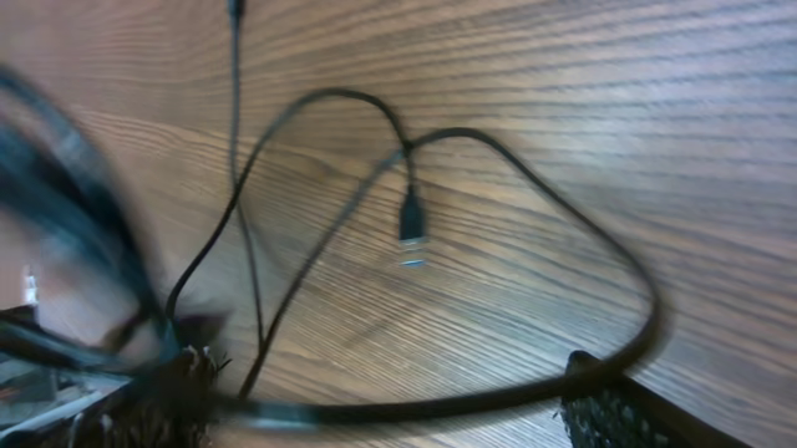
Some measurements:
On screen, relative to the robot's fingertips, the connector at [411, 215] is higher.
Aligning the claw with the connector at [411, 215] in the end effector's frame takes 1 cm to the right and 3 cm down.
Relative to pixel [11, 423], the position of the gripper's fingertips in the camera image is higher.
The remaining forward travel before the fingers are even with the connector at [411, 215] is 17 cm.
